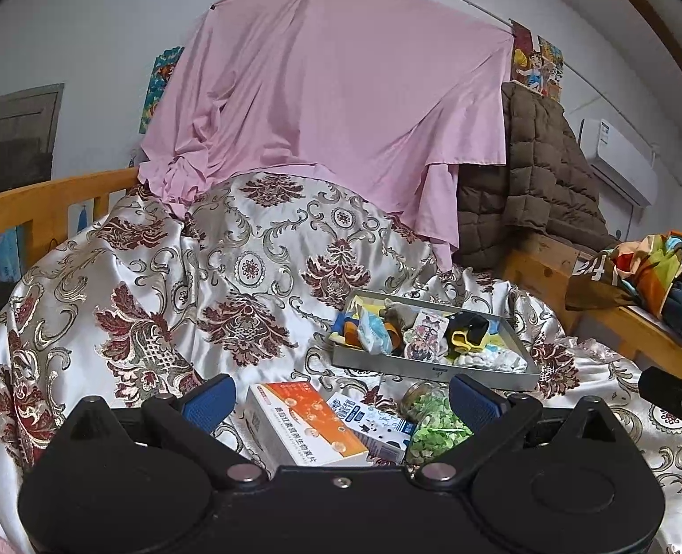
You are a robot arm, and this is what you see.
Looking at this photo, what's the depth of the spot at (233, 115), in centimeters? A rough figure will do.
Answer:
101cm.
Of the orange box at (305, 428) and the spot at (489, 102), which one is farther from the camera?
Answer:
The spot at (489, 102).
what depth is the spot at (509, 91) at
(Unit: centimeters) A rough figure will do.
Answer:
84cm.
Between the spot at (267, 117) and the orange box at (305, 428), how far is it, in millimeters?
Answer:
1076mm.
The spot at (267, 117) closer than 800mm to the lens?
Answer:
No.
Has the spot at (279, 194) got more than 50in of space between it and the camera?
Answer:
No.
